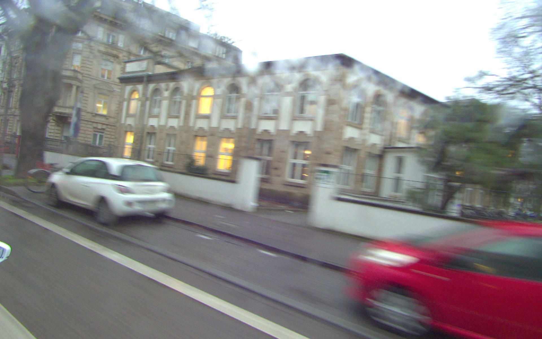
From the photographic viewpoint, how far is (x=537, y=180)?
10450mm

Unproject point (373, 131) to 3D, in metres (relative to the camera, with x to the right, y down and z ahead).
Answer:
(6.04, -2.64, 16.63)

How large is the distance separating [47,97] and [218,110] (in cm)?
1025

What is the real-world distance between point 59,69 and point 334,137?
497 inches

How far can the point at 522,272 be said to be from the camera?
375cm

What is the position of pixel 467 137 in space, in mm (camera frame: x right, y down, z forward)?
(7245, -1415, 10330)

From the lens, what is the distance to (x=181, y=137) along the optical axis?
2080cm

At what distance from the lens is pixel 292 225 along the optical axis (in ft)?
28.0

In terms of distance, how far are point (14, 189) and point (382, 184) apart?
17152 mm

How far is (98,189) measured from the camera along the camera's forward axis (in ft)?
21.3

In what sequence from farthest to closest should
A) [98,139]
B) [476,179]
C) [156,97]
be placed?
[98,139]
[156,97]
[476,179]

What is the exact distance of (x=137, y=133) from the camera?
23.5m

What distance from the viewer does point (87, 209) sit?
677 centimetres

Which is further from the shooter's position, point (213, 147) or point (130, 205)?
point (213, 147)

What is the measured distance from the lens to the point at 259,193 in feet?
43.9

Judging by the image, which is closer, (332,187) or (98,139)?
(332,187)

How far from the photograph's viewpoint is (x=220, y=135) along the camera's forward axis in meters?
19.0

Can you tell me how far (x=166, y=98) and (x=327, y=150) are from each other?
1420cm

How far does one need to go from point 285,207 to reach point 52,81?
10.00 m

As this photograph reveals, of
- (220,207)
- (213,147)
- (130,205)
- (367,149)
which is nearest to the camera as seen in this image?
(130,205)

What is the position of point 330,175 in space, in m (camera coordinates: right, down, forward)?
(1.77, -0.03, 8.45)

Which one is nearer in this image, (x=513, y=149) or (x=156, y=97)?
(x=513, y=149)

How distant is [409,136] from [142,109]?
2081 cm
